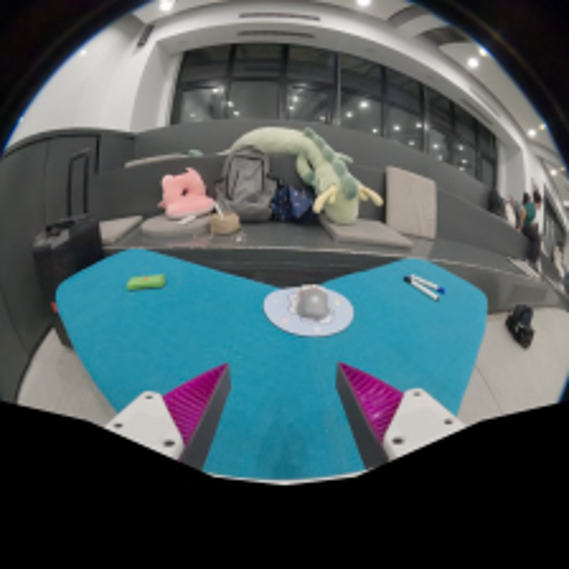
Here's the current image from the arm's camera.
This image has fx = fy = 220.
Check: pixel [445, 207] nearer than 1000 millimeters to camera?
No
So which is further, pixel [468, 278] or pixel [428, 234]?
pixel [428, 234]
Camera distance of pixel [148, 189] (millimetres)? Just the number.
1160
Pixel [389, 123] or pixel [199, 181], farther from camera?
pixel [389, 123]
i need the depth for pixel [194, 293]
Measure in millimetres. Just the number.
515
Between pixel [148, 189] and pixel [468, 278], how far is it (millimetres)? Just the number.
2112
